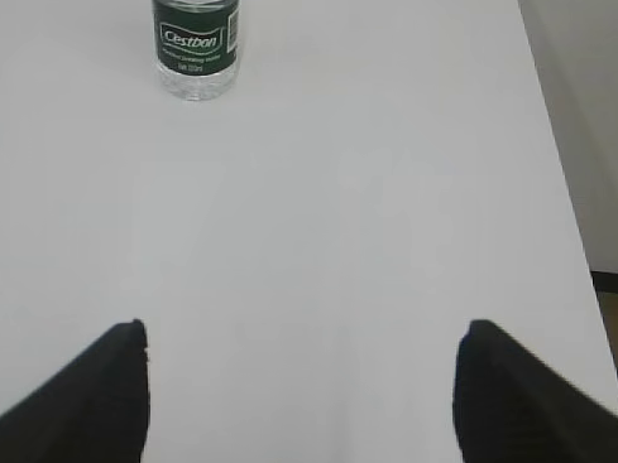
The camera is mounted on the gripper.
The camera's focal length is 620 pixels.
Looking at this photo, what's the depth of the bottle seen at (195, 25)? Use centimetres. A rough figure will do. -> 41 centimetres
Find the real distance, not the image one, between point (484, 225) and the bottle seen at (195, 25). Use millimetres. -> 240 millimetres
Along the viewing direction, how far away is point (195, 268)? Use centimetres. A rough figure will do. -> 38 centimetres
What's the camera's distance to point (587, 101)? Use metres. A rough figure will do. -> 0.89 metres
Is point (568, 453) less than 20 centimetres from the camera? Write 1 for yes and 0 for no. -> 1
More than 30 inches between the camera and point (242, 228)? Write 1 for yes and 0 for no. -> 0
